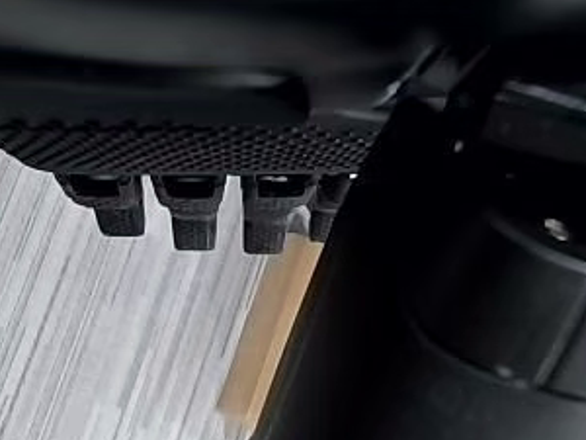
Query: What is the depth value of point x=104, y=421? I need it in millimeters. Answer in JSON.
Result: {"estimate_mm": 1003}
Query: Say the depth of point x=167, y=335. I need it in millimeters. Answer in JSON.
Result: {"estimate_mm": 1158}
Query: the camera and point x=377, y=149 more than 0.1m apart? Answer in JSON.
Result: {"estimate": false}
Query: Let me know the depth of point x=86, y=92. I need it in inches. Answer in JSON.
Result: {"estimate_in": 2.5}
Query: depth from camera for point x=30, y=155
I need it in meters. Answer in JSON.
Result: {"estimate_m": 0.092}
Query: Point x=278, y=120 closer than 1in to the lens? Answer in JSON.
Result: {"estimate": false}
